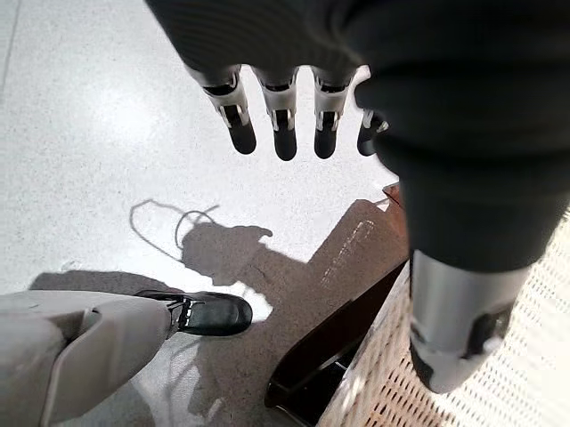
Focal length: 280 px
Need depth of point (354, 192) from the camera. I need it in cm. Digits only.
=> 59.6
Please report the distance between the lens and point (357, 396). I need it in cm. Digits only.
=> 18.7
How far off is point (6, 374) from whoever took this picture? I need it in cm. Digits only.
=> 13.5
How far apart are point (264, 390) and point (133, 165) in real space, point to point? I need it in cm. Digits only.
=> 45.7
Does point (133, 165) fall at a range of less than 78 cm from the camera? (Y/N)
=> Y
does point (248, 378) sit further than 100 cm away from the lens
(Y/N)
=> N
